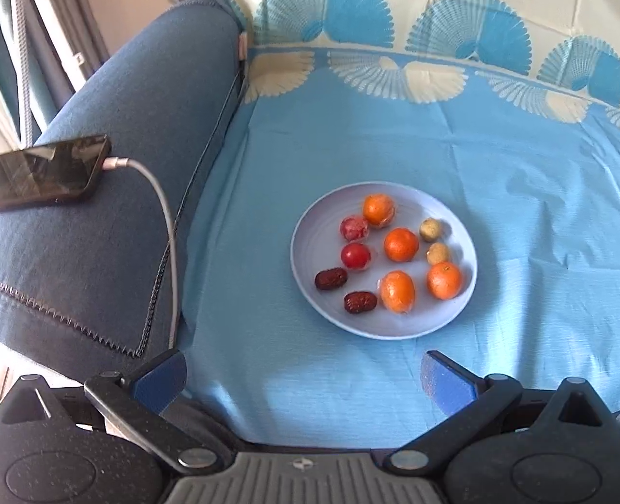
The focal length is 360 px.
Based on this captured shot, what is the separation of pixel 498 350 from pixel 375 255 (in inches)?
6.62

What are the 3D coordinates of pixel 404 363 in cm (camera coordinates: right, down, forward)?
(9.1, 10.6, 32.7)

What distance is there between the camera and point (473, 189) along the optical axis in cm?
45.6

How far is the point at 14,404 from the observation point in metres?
0.066

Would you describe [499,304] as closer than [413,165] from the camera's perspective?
Yes

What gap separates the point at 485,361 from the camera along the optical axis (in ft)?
1.048

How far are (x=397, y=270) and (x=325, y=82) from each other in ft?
1.339

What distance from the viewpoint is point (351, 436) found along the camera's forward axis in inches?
11.67

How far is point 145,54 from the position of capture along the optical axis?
41.4 cm

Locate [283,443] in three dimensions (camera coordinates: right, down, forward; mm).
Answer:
(-24, 173, 294)

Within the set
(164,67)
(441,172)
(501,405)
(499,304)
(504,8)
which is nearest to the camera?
(501,405)

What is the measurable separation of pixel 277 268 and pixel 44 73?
0.776 meters

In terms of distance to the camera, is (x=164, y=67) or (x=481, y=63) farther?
(x=481, y=63)

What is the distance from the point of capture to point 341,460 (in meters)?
0.059

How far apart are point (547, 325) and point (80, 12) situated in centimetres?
119.8

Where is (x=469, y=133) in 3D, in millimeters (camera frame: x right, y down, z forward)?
(257, -194, 521)

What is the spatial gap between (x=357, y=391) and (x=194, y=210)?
0.283m

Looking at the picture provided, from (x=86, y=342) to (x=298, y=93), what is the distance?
0.526 metres

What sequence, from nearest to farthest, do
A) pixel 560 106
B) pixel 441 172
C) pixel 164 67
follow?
pixel 164 67
pixel 441 172
pixel 560 106

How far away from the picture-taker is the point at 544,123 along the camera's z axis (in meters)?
0.538

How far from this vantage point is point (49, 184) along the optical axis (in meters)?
0.252

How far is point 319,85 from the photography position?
607 mm

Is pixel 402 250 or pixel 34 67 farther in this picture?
pixel 34 67
